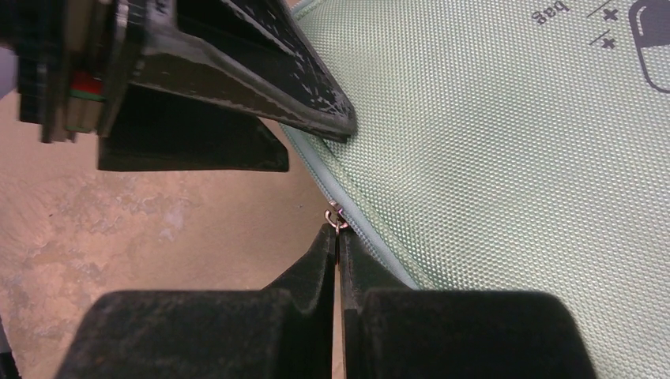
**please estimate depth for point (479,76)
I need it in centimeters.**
13.6 cm

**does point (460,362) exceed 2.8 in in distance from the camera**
nope

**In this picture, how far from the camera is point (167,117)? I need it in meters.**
0.139 m

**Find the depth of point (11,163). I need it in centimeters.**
30.0 cm

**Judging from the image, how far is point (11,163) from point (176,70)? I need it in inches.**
13.0 in

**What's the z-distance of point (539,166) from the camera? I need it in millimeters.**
119 mm

